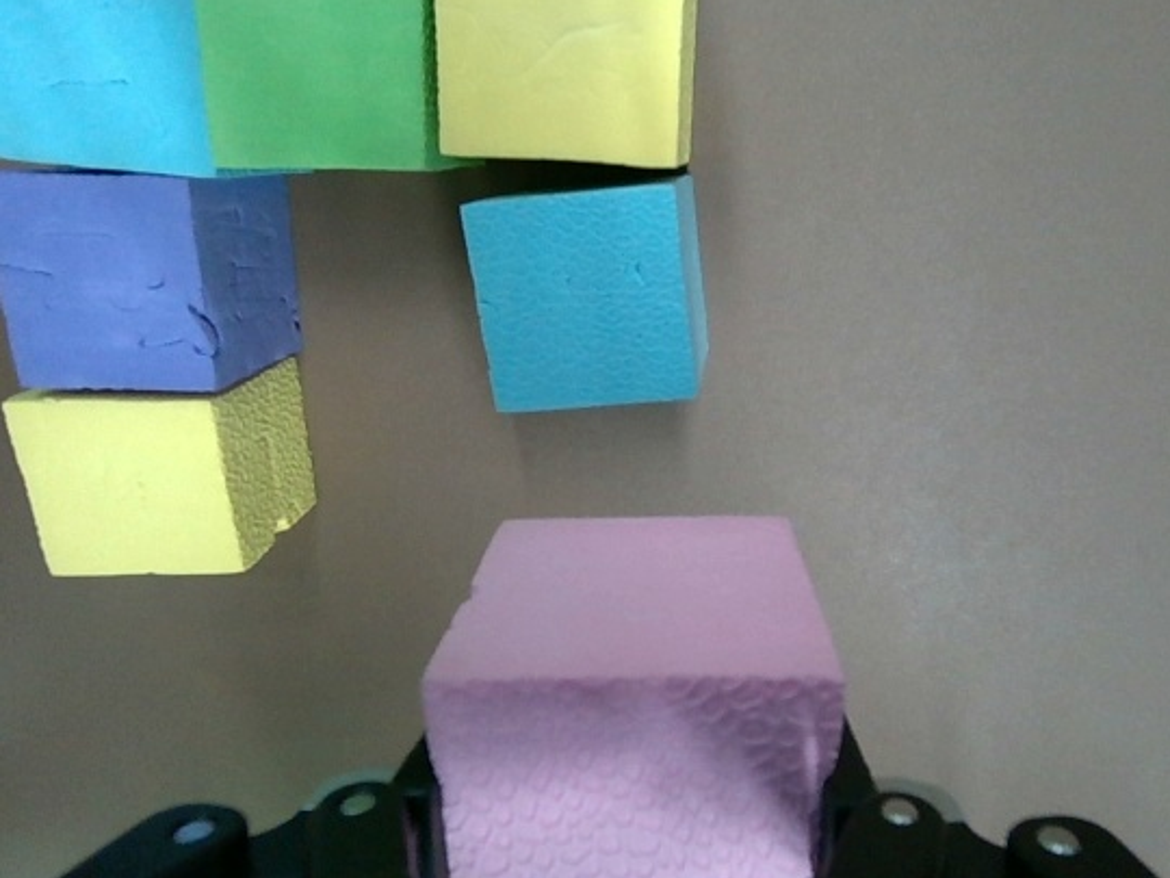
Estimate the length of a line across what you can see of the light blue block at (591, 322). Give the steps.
True span ≈ 5.8 cm
Edge pixels: (576, 193), (601, 404)
Span in pixels = √((601 - 576)² + (404 - 193)²) = 212 px
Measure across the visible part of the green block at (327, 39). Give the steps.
True span ≈ 6.0 cm
Edge pixels: (203, 54), (431, 28)
Span in pixels = √((431 - 203)² + (54 - 28)²) = 229 px
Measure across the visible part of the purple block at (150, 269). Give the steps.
True span ≈ 6.0 cm
Edge pixels: (150, 176), (150, 389)
Span in pixels = 389 - 176 = 213 px
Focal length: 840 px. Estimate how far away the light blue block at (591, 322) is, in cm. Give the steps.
Distance = focal length × true span / span in pixels = 840 × 5.8 / 212 = 23.0 cm
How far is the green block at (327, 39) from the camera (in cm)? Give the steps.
Distance = focal length × true span / span in pixels = 840 × 6.0 / 229 = 22.0 cm
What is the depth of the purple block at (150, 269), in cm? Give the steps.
Distance = focal length × true span / span in pixels = 840 × 6.0 / 213 = 23.7 cm
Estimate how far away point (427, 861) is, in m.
0.121
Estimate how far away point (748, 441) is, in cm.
30.3
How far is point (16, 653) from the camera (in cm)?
35.0
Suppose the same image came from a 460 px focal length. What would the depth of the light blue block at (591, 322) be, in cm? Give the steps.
Distance = focal length × true span / span in pixels = 460 × 5.8 / 212 = 12.6 cm
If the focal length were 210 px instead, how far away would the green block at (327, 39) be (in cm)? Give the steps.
Distance = focal length × true span / span in pixels = 210 × 6.0 / 229 = 5.5 cm
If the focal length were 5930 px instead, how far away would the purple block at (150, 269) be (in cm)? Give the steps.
Distance = focal length × true span / span in pixels = 5930 × 6.0 / 213 = 167.0 cm
